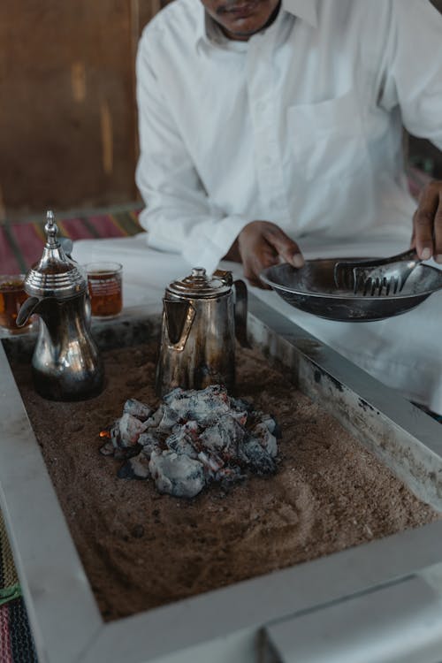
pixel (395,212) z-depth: 196 centimetres
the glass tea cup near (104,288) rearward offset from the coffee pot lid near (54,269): 25 centimetres
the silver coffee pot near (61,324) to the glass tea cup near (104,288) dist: 24 centimetres
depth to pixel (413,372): 164 centimetres
